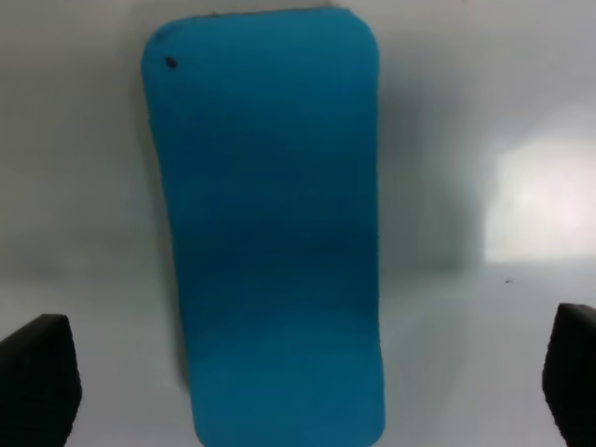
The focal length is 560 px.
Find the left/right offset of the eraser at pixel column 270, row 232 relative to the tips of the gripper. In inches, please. 0.4 inches to the left.
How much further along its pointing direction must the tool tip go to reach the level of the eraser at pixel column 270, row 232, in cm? 2.0 centimetres.
